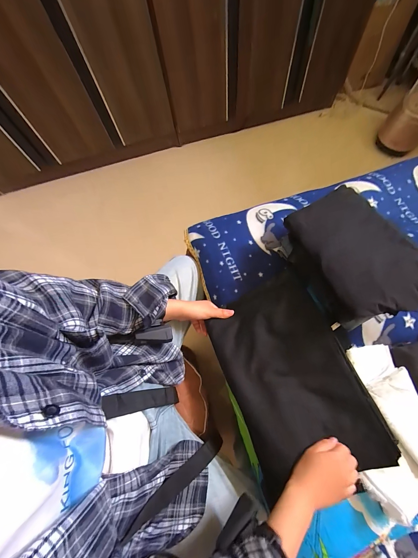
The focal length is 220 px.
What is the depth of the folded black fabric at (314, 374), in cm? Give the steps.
Opposite edges: (288, 270), (358, 470)
Physical size ~ 42.6 cm
Size in the image = sqrt((358 - 288)**2 + (470 - 270)**2) = 212 px
Distance from the camera = focal length * physical size / size in the image = 220 * 42.6 / 212 = 44.2 cm
